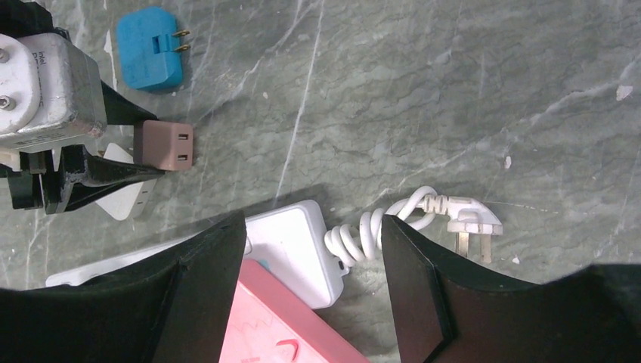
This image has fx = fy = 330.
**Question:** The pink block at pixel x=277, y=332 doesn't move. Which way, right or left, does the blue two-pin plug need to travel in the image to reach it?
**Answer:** Right.

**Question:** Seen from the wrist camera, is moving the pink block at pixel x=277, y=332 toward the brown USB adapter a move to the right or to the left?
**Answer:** Left.

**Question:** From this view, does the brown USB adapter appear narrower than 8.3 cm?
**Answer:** Yes.

